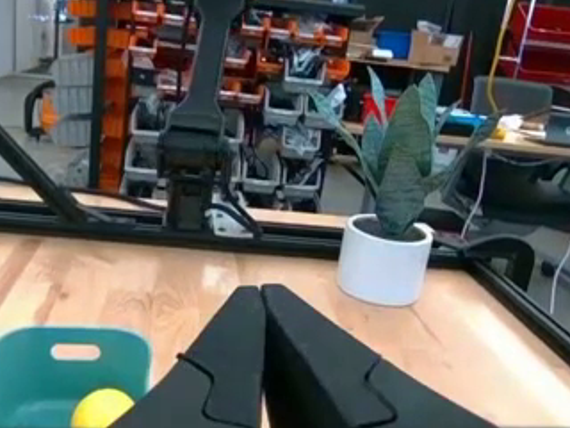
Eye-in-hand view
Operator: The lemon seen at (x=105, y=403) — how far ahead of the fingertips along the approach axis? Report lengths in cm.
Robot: Around 20 centimeters forward.
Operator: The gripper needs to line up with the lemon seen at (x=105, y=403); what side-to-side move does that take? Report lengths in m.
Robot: Close to 0.07 meters left.
